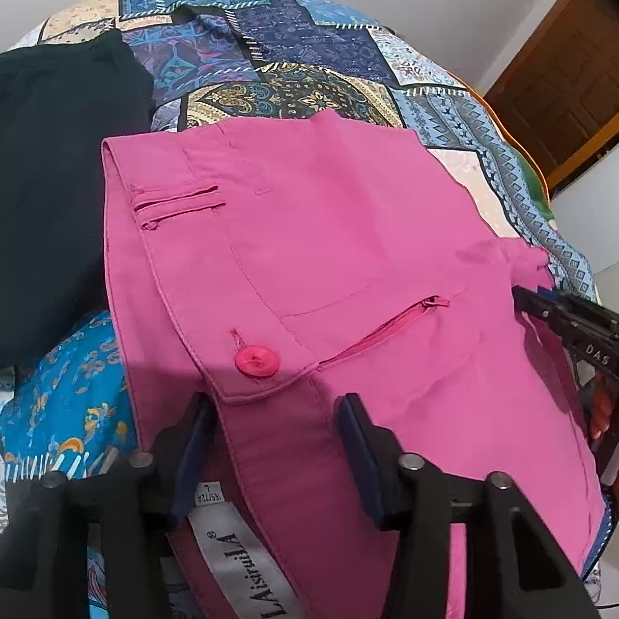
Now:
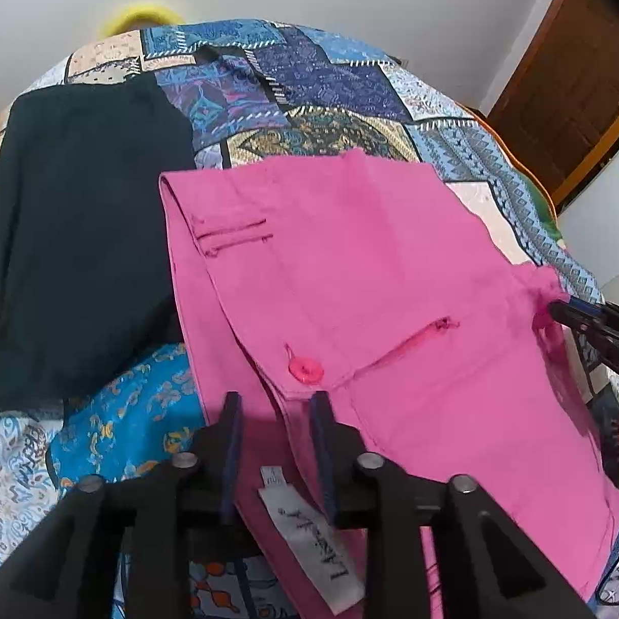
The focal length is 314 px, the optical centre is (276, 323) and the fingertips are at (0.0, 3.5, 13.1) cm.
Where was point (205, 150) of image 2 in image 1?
[165, 105]
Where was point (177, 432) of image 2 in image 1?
[96, 408]
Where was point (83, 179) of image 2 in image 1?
[37, 142]
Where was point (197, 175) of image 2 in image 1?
[143, 139]
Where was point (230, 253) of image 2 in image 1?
[172, 225]
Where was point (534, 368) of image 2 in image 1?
[523, 356]
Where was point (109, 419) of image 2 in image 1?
[45, 391]
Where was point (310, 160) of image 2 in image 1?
[274, 123]
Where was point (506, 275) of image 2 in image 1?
[493, 251]
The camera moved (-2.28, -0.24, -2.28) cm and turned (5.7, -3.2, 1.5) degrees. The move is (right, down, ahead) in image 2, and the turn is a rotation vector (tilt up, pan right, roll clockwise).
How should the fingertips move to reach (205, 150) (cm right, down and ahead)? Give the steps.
Match in image 1: (165, 105)
Lens distortion: too large to triangulate
Estimated depth ≈ 26.6 cm
Right of the camera ≈ -6.9 cm
Down from the camera ≈ -16.8 cm
From the fingertips = (right, down, depth) − fingertips = (-6.9, -16.8, 26.6) − (0.0, 3.5, 13.1) = (-6.9, -20.3, 13.5) cm
Is that point where the fingertips would close? no
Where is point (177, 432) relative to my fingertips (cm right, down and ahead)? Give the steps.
Match in image 1: (96, 408)
Lens distortion: too large to triangulate
Estimated depth ≈ 14.0 cm
Right of the camera ≈ -4.8 cm
Down from the camera ≈ 5.3 cm
From the fingertips = (right, down, depth) − fingertips = (-4.8, 5.3, 14.0) − (0.0, 3.5, 13.1) = (-4.8, 1.8, 0.9) cm
Is that point where the fingertips would close? no
